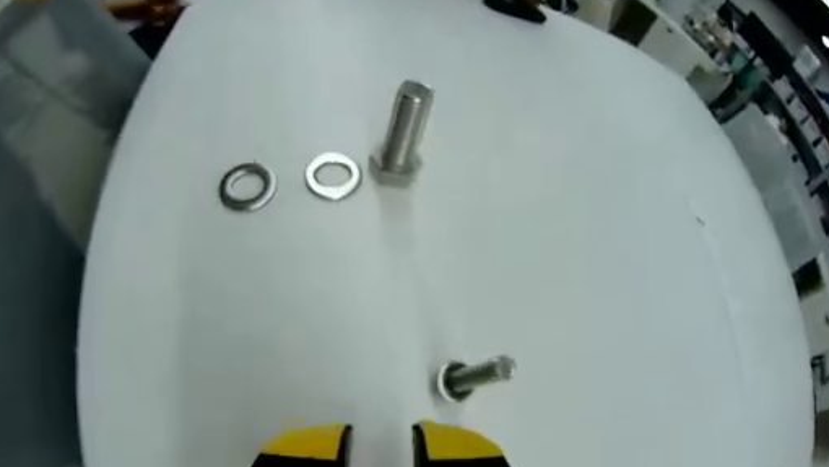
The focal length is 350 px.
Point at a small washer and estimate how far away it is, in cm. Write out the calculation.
Position in the image: (330, 160)
Edges: (306, 177), (360, 177)
Size in pixels = 360 − 306 = 54 px
Real size ≈ 3.3 cm
Depth = focal length × real size / size in pixels = 350 × 3.3 / 54 = 21.4 cm
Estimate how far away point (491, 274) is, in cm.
19.7
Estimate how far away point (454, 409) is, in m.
0.162
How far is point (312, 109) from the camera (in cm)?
23.2
